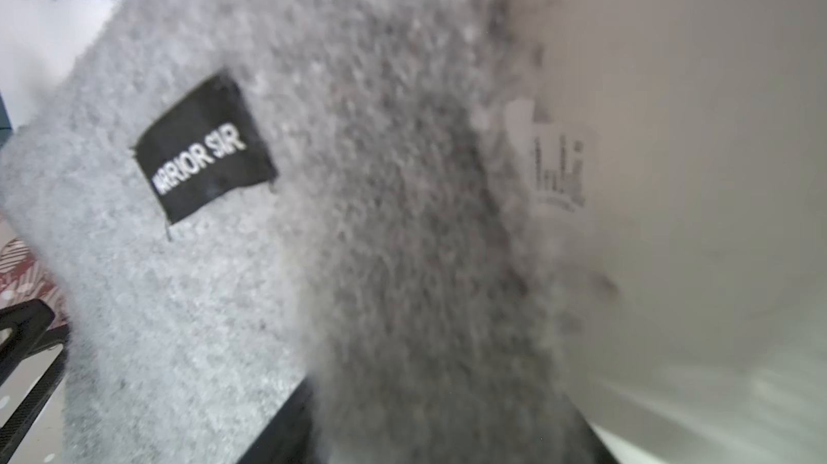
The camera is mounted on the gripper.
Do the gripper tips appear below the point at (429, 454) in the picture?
Nope.
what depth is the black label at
The black label has a depth from the camera of 8.2 cm.
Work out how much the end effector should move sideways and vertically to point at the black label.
In its own frame, the gripper should go toward the black label by 5.3 cm left and 5.7 cm up.
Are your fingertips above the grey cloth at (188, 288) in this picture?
Nope.
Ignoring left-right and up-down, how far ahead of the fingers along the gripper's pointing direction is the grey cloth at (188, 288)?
The approach-axis offset between the TCP and the grey cloth at (188, 288) is 1.7 cm.
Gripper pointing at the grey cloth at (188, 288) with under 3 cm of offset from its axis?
nope
